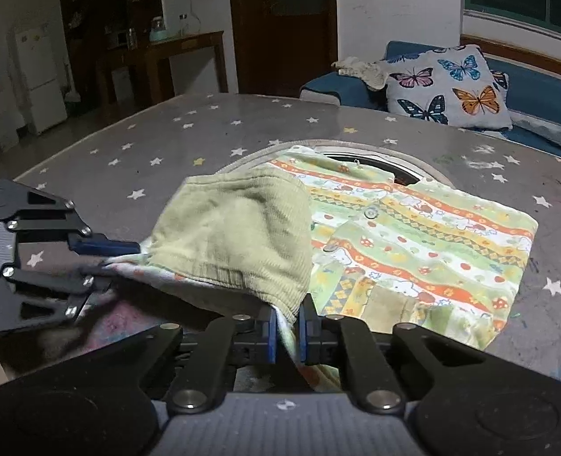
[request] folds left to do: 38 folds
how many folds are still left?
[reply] there are 38 folds left.
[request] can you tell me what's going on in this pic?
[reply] a black gripper is holding a crumpled striped cloth over a grey table with a star pattern, with a butterfly pillow on a blue seat behind it.
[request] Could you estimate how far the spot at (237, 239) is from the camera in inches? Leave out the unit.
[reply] 6.7
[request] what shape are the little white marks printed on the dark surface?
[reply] five-pointed stars
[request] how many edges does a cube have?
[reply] 12 edges
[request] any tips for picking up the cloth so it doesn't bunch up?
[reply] pinch a corner and lift slowly
